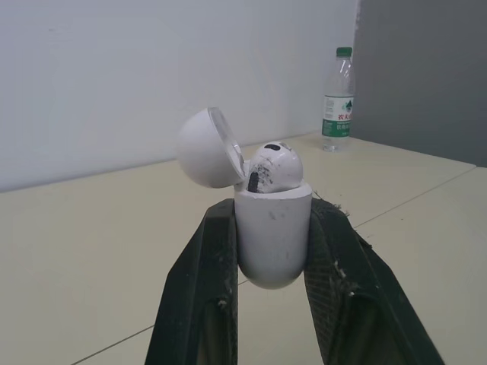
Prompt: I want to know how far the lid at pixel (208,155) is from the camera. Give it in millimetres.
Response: 72 mm

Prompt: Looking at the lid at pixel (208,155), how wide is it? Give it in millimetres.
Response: 15 mm

